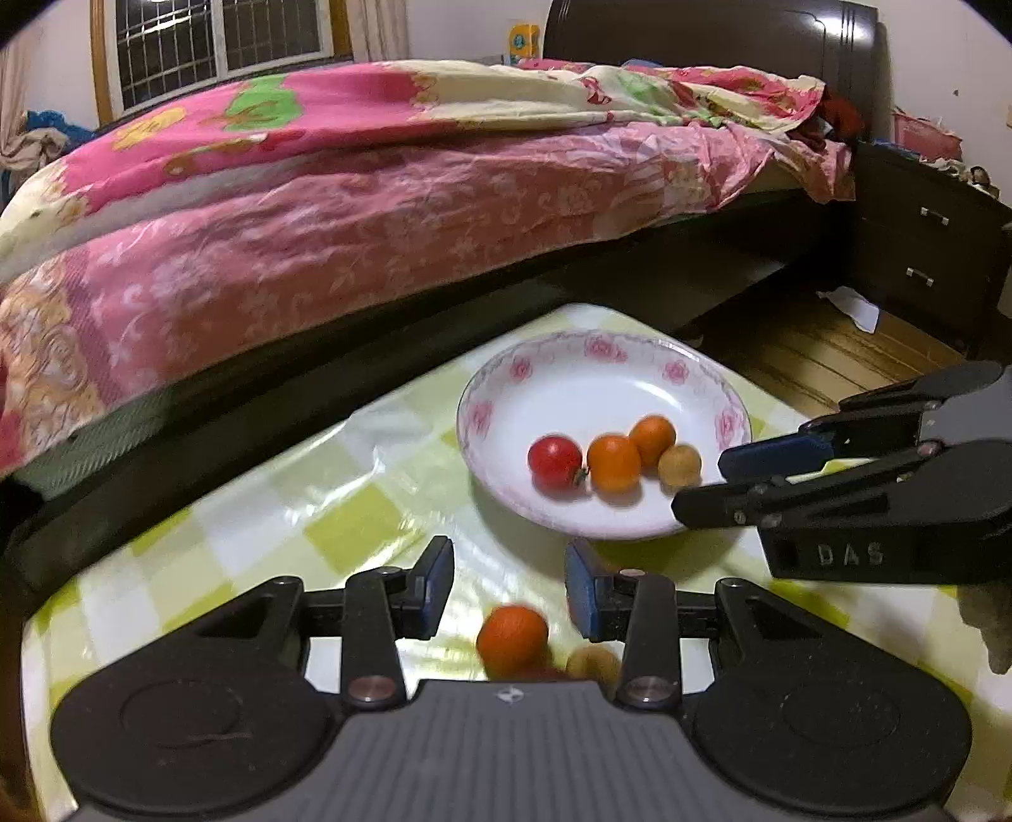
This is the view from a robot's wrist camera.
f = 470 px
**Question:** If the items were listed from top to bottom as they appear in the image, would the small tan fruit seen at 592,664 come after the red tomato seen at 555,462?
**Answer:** yes

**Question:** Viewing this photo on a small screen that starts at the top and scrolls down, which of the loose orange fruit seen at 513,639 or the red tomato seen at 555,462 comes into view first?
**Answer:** the red tomato

